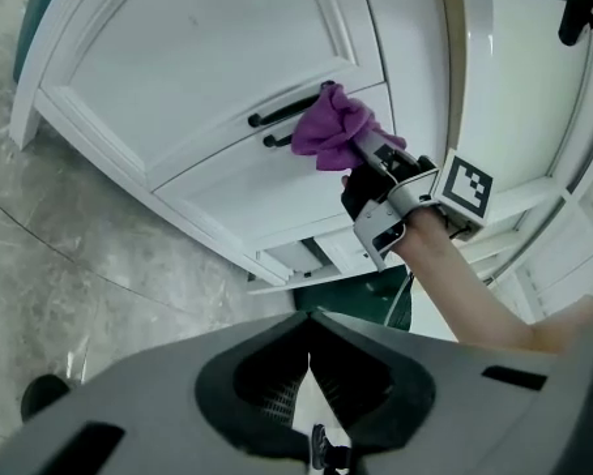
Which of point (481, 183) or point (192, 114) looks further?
point (192, 114)

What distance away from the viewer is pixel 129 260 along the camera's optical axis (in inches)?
17.07

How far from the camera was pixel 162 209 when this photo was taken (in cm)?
38.0

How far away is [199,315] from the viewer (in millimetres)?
602

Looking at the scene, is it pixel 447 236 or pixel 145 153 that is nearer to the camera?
pixel 447 236

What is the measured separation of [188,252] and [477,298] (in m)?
0.72

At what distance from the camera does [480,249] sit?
2027mm

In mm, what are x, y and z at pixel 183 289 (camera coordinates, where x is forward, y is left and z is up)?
(572, 351, -166)

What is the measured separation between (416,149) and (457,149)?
0.07 m

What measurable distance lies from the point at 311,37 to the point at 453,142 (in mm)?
266

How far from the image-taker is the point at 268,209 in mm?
400

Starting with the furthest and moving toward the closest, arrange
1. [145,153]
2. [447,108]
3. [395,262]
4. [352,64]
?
[395,262] > [145,153] > [447,108] > [352,64]

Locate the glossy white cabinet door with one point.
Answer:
(201, 41)

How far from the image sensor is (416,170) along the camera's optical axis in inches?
6.94

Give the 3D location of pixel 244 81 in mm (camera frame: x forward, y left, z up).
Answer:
(192, 65, 186)

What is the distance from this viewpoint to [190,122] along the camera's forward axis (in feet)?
0.76

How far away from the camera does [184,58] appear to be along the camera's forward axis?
0.519ft

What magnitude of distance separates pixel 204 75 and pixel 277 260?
1.874ft
